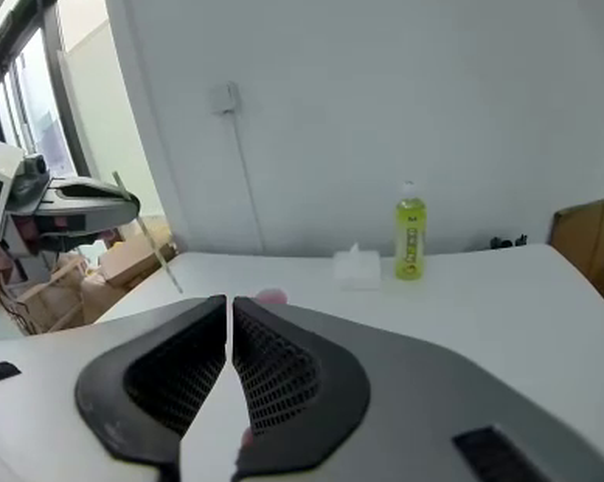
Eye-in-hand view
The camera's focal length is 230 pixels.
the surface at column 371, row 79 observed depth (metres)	0.519
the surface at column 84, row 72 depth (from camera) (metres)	0.724
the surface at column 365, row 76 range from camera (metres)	0.516
